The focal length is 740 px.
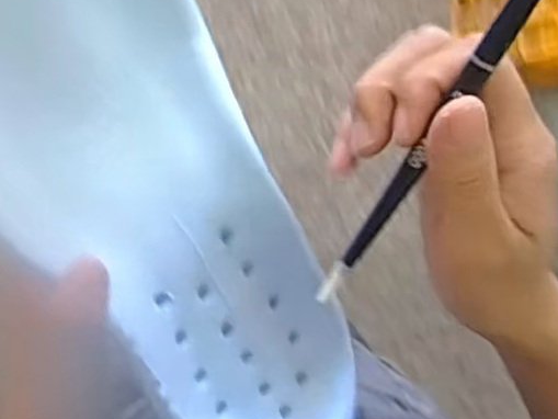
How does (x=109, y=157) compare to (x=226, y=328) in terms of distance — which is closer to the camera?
(x=109, y=157)

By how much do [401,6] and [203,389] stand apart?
113.0cm

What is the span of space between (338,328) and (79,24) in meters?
0.207

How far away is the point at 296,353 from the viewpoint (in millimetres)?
403

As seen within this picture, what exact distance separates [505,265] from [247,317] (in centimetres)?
15.2

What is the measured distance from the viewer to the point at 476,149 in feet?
0.787

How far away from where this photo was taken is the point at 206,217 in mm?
353

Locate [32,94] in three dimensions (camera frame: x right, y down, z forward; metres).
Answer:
(-0.104, -0.048, 0.304)

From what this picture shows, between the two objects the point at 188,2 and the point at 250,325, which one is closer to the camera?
the point at 188,2

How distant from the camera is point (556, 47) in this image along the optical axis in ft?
3.689

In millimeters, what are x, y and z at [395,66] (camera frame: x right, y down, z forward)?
(40, -50, 260)

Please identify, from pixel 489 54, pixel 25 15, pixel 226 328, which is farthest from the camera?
pixel 226 328

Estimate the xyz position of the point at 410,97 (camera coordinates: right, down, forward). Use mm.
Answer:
(44, -38, 250)

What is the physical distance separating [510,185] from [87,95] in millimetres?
178

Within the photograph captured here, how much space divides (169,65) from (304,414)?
0.198 m

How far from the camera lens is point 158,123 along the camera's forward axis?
0.338 meters

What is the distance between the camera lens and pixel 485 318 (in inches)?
11.20

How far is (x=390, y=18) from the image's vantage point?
135.4 cm

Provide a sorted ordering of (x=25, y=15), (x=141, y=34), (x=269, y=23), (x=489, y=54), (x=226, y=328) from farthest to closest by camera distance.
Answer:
1. (x=269, y=23)
2. (x=226, y=328)
3. (x=141, y=34)
4. (x=25, y=15)
5. (x=489, y=54)

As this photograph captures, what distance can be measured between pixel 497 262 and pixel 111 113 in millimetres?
173

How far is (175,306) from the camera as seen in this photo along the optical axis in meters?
0.347

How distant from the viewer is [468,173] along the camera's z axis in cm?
24.3

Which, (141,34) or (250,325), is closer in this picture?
(141,34)
